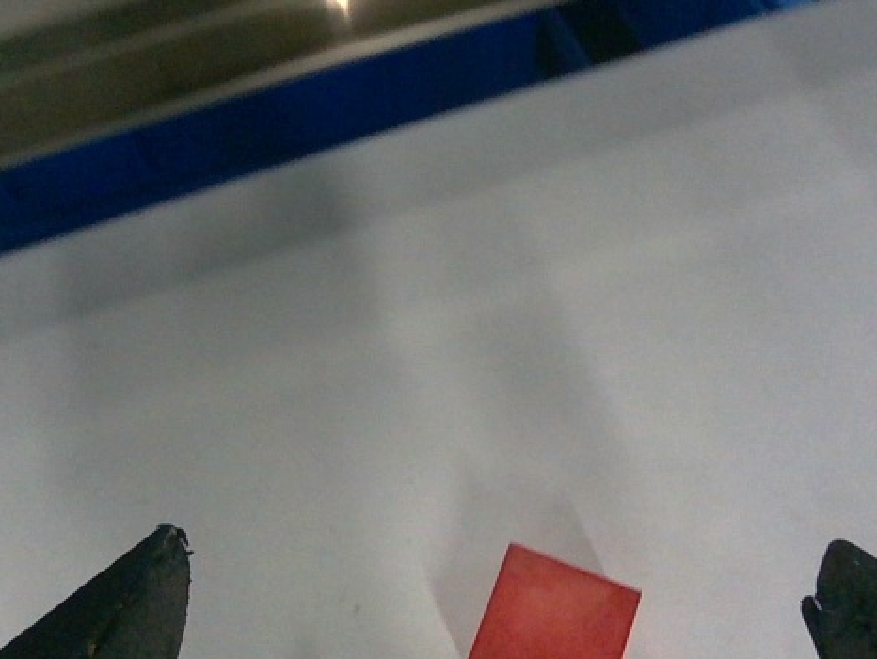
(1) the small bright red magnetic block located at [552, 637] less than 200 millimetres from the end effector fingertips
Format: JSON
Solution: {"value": true}
